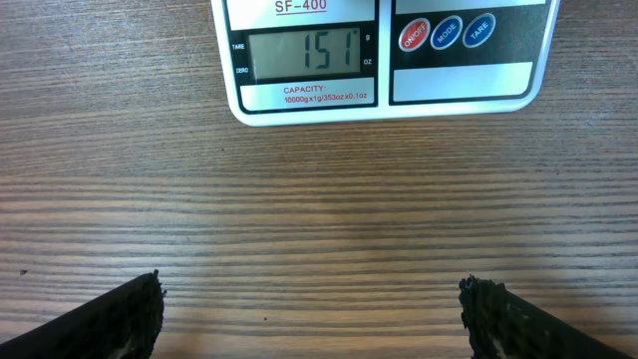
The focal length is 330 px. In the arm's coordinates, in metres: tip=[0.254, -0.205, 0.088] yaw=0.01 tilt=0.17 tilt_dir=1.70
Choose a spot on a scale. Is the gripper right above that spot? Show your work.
Scale: at (331, 60)
Where the gripper would land: (321, 189)
Gap right in the picture ≈ 0.004 m
Gap up in the picture ≈ 0.071 m
Picture right, in the arm's axes = (cos(yaw), sin(yaw)) = (cos(0.01), sin(0.01)) = (1.000, 0.010)
Picture up, in the arm's axes = (-sin(yaw), cos(yaw)) = (-0.010, 1.000)
Move = gap right · picture right + gap up · picture up = 0.004 · (1.000, 0.010) + 0.071 · (-0.010, 1.000) = (0.003, 0.071) m
New position = tip + move = (0.254, -0.205) + (0.003, 0.071) = (0.257, -0.134) m
Distance to move = √(0.003² + 0.071²) = 0.071 m
Lined up (within 0.02 m)? 0.071 ≥ 0.02, so no
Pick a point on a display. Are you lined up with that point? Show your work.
Display: at (295, 54)
Where the gripper would land: (321, 189)
Gap right in the picture ≈ -0.012 m
Gap up in the picture ≈ 0.073 m
Picture right, in the arm's axes = (cos(yaw), sin(yaw)) = (cos(0.01), sin(0.01)) = (1.000, 0.010)
Picture up, in the arm's axes = (-sin(yaw), cos(yaw)) = (-0.010, 1.000)
Move = gap right · picture right + gap up · picture up = -0.012 · (1.000, 0.010) + 0.073 · (-0.010, 1.000) = (-0.013, 0.073) m
New position = tip + move = (0.254, -0.205) + (-0.013, 0.073) = (0.241, -0.132) m
Distance to move = √((-0.013)² + 0.073²) = 0.074 m
Lined up (within 0.02 m)? 0.074 ≥ 0.02, so no
